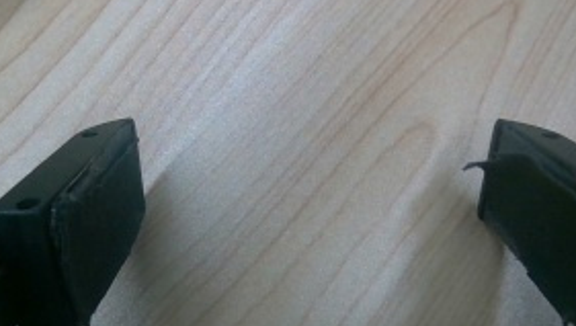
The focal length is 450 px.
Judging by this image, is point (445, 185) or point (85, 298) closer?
point (85, 298)

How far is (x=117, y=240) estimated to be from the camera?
0.080 metres

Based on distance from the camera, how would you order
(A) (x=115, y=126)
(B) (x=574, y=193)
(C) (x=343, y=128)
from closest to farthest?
(B) (x=574, y=193) → (A) (x=115, y=126) → (C) (x=343, y=128)

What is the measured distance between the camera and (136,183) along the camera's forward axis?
91 mm

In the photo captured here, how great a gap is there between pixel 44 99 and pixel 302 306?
81 millimetres

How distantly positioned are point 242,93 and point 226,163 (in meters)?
0.019

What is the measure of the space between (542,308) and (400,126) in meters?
0.050

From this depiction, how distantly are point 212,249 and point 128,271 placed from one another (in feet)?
0.061

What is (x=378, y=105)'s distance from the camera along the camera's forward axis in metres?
0.112

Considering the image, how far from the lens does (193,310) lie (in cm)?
9.3

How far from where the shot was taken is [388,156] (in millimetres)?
107

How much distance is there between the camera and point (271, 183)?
4.09 inches

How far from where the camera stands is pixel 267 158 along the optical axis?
106 millimetres

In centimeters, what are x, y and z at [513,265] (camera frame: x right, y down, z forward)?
(4.9, 2.2, 9.8)

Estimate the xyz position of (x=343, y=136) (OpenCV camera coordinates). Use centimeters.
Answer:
(1.3, -0.7, 10.9)

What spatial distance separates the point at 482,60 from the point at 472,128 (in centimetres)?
2.1

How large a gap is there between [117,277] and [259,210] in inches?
1.33

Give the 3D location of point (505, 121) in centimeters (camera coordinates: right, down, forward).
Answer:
(4.0, -0.7, 8.1)

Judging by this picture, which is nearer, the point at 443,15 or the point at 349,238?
the point at 349,238

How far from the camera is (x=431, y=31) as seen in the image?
0.396 ft

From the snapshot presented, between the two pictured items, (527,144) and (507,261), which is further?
(507,261)

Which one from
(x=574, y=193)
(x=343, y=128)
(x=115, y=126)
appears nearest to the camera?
(x=574, y=193)

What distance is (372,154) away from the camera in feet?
0.351
